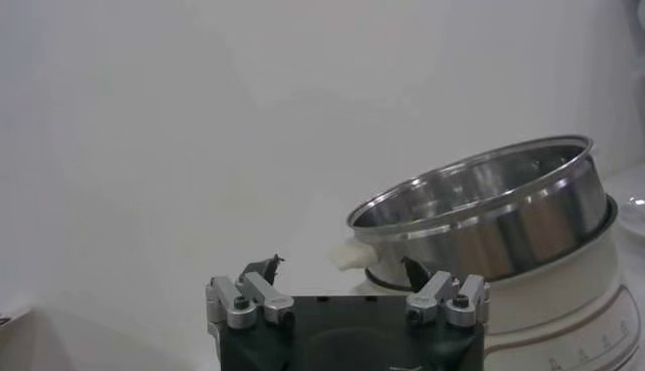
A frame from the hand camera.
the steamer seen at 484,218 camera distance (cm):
30
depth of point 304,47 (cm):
71
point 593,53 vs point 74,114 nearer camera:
point 74,114
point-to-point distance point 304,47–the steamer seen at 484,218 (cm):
56
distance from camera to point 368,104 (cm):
74
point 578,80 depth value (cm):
82
